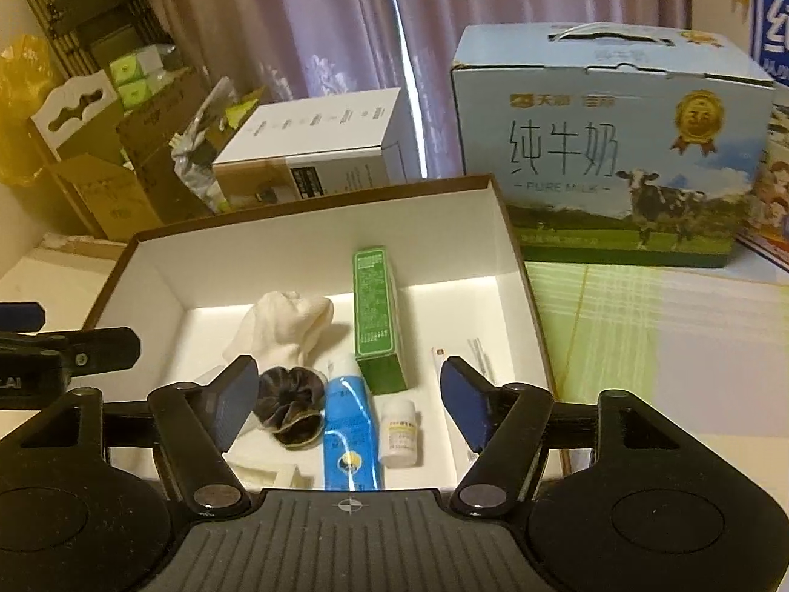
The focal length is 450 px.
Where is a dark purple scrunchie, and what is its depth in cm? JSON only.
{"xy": [290, 402], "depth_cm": 33.3}
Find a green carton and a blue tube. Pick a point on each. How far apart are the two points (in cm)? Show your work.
Green carton: at (375, 317), depth: about 34.6 cm
Blue tube: at (348, 435), depth: about 31.9 cm
Gap across the image: about 8.9 cm
Depth gap = 34.6 - 31.9 = 2.7 cm
Straight-line distance = sqrt(gap across the image^2 + depth gap^2) = sqrt(8.9^2 + 2.7^2) = 9.3 cm
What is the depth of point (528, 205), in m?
0.38
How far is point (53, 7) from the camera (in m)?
1.18
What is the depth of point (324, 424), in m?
0.34
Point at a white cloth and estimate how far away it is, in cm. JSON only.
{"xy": [284, 332], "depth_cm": 37.2}
